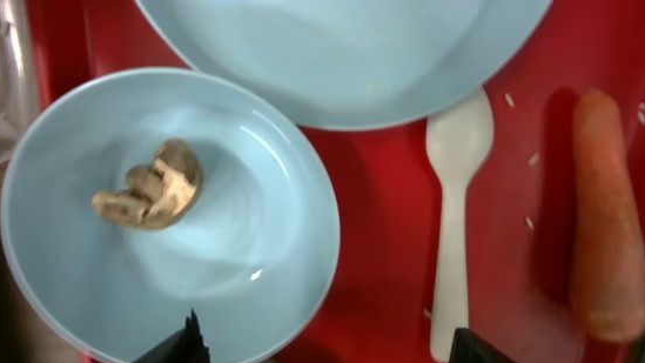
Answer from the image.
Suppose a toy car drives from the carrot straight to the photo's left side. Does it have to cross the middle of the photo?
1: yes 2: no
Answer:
1
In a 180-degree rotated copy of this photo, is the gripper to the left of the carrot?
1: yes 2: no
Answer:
2
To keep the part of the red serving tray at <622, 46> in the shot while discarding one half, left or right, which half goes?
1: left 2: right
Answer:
1
